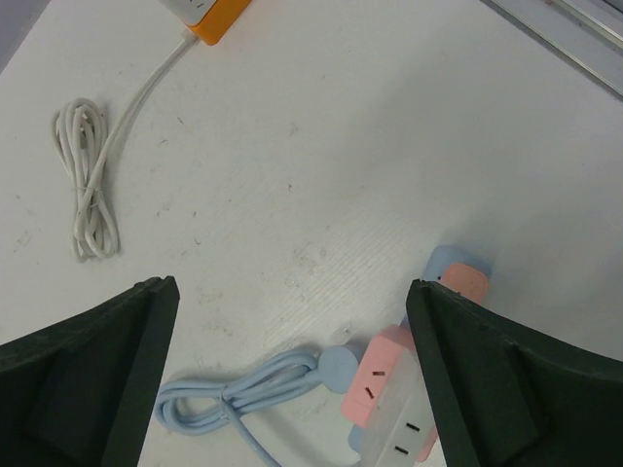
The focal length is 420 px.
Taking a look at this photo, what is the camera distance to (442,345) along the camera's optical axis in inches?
4.58

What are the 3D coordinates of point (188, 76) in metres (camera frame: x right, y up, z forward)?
(-0.130, 0.166, 0.440)

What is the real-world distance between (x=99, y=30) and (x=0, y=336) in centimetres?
39.3

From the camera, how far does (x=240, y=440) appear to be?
15.40 inches

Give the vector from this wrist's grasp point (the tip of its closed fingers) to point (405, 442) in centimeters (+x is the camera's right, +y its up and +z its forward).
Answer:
(5.4, -8.4, 5.8)

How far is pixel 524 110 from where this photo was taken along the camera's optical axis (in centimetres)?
33.0

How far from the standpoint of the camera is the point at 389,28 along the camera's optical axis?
37.1 centimetres

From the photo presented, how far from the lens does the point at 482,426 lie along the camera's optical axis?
0.304 ft

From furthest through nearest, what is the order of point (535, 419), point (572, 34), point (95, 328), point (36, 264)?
point (36, 264) > point (572, 34) > point (95, 328) > point (535, 419)

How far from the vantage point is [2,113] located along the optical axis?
53.6 cm

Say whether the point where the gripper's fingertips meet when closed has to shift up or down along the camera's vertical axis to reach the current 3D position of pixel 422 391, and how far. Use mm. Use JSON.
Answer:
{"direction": "down", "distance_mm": 59}

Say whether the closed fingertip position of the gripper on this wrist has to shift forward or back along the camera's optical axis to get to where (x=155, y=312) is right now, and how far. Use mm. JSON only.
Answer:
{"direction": "back", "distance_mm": 22}

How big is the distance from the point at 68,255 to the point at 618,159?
1.762ft

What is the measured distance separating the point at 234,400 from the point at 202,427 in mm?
46

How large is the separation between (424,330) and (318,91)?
30.5cm

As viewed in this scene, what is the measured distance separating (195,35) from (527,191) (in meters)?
0.353

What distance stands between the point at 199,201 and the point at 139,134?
0.366 feet

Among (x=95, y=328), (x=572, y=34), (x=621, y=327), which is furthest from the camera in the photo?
(x=572, y=34)

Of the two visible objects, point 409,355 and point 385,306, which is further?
point 385,306

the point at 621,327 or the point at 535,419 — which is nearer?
the point at 535,419

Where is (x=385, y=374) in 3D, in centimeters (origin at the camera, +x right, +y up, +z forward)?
(4.6, -8.8, 26.5)

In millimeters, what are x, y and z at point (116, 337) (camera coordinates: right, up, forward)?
(-47, -25, 100)

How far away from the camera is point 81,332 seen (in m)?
0.090

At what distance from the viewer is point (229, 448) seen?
0.394 metres

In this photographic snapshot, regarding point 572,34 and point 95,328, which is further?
point 572,34

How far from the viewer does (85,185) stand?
0.443m

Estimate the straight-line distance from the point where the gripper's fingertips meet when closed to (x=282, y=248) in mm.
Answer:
242
